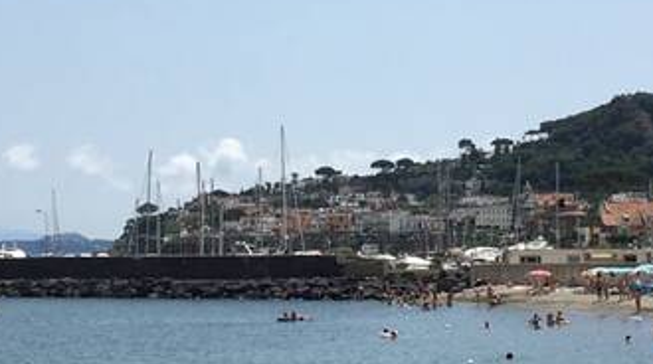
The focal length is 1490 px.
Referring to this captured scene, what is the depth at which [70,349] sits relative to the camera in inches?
2791

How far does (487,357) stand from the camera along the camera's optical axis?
62.7 m

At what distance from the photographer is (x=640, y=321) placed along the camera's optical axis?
76.5 meters

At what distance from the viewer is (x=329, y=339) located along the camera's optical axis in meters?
75.2

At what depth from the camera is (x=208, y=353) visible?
6772cm

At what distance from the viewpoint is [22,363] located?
205ft

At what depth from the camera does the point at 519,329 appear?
77831mm

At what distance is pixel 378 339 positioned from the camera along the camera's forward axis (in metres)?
74.1

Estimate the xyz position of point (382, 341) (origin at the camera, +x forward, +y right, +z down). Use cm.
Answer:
(7259, 273, 775)

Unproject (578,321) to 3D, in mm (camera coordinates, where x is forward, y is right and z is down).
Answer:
(80762, 13497, 7495)

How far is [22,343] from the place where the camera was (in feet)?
243
